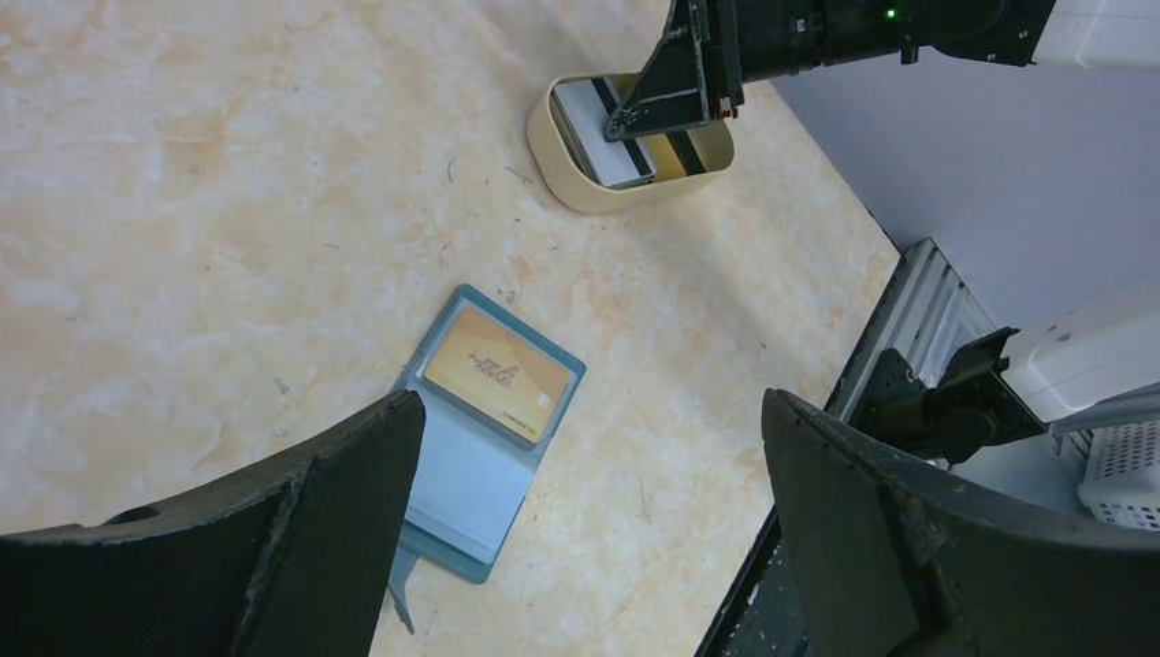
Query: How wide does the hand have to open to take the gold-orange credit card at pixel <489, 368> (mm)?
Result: 54 millimeters
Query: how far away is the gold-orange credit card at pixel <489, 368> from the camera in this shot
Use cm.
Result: 37.9 centimeters
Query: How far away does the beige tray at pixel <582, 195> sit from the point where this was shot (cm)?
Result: 44.8 centimeters
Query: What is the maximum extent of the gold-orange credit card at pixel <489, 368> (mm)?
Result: 86 millimeters
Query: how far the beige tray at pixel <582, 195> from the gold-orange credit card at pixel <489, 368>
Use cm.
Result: 15.6 centimeters
